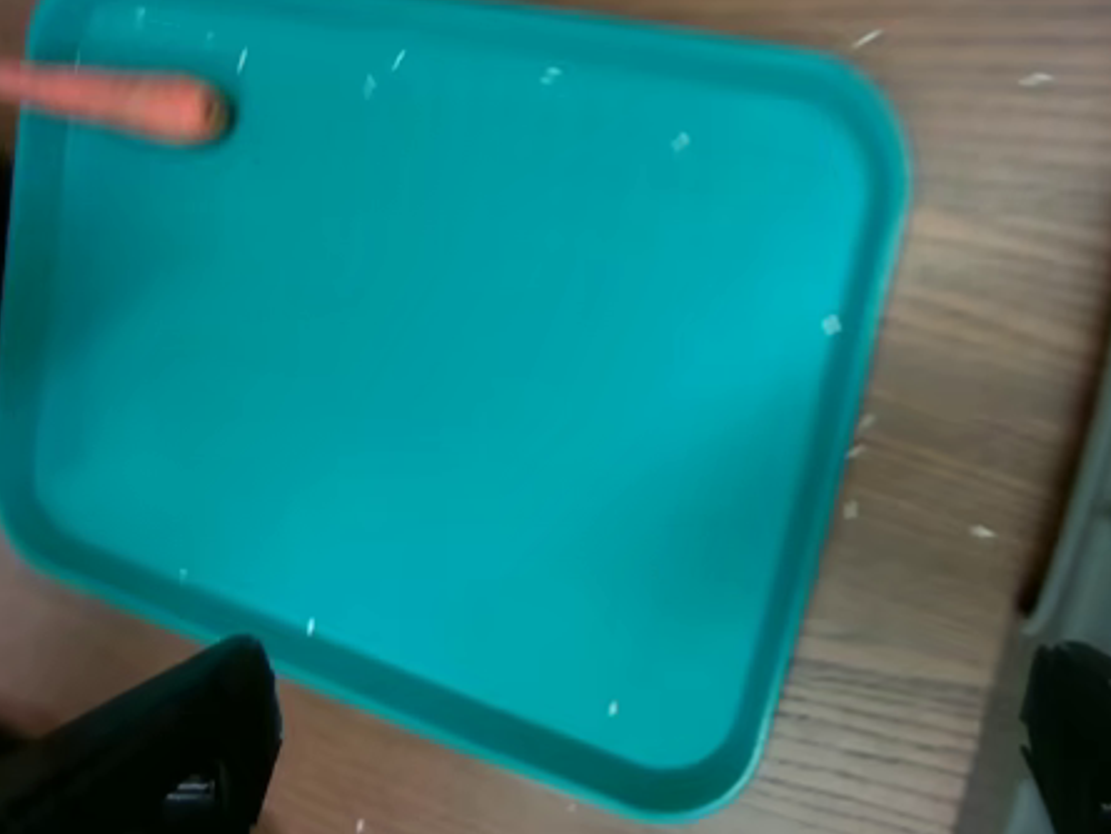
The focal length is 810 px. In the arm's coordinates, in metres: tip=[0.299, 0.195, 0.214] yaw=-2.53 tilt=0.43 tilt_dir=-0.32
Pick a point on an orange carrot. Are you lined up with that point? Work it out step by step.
Orange carrot: pixel (168, 106)
Where the gripper would land: (808, 427)
Error right in the image ≈ -0.271 m
Error up in the image ≈ 0.130 m
Image right, in the arm's axes = (cos(yaw), sin(yaw)) = (cos(-2.53), sin(-2.53)) = (-0.819, -0.574)
Image up, in the arm's axes = (-sin(yaw), cos(yaw)) = (0.574, -0.819)
Move = error right · image right + error up · image up = -0.271 · (-0.819, -0.574) + 0.130 · (0.574, -0.819) = (0.297, 0.049) m
Target = tip + move = (0.299, 0.195) + (0.297, 0.049) = (0.596, 0.244) m
Length of the move = √(0.297² + 0.049²) = 0.301 m
Lined up (within 0.02 m)? 0.301 ≥ 0.02, so no
